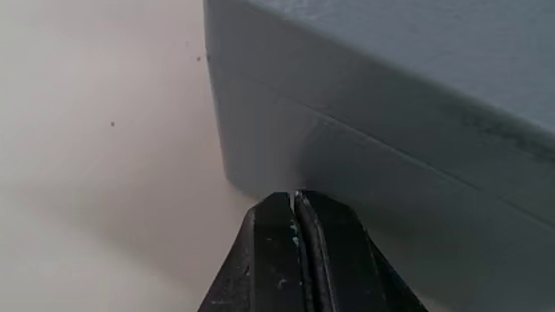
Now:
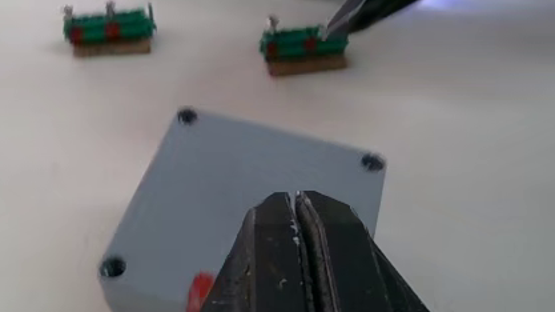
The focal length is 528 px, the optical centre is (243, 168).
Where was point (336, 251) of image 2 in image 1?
on the gripper
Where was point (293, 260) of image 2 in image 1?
on the gripper
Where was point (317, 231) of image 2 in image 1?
on the gripper
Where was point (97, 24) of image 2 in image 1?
out of view
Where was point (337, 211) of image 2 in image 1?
on the gripper
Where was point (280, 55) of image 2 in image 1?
out of view
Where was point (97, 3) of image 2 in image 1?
out of view
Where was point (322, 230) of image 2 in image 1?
on the gripper
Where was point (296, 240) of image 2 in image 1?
on the gripper
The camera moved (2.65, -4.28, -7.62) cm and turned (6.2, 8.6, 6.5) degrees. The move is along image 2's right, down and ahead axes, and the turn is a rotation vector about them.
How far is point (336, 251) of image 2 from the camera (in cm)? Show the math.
Match in image 1: it moves with the camera, so can't triangulate
Depth by eye ≈ 7.1 cm
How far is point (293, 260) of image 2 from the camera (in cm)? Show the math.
Match in image 1: it moves with the camera, so can't triangulate
Depth by eye ≈ 7.0 cm
